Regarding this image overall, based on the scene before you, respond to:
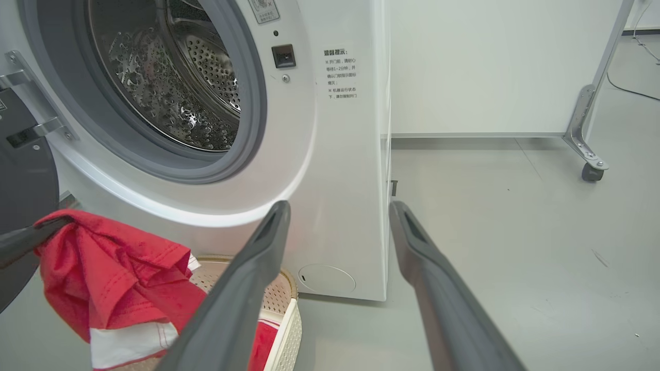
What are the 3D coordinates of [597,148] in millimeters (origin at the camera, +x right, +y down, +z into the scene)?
(850, -116, 760)

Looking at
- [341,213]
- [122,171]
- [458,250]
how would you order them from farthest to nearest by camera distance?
[458,250] > [122,171] > [341,213]

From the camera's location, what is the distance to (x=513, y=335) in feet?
1.303

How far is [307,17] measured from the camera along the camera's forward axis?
19.8cm

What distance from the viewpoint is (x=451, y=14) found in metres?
0.617

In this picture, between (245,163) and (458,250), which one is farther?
(458,250)

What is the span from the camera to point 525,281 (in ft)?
1.537

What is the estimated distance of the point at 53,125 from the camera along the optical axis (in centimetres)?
33.9

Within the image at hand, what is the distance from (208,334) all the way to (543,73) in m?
0.904

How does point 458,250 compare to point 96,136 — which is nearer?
point 96,136

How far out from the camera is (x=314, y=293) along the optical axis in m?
0.474

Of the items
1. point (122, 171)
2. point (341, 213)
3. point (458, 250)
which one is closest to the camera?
point (341, 213)

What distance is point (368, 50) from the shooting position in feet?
0.668

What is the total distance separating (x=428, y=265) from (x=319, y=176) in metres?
0.229

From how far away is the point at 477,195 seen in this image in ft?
2.202

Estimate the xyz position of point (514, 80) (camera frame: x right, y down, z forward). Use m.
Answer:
(0.512, -0.286, 0.680)

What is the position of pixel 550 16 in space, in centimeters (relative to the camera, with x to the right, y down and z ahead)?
(52.8, -40.0, 56.9)

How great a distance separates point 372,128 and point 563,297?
493 mm

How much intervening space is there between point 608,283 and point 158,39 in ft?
3.338

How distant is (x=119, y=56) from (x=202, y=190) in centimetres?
29.0

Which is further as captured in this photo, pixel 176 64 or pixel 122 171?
pixel 176 64

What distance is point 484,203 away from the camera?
646 millimetres

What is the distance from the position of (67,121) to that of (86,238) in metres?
0.247
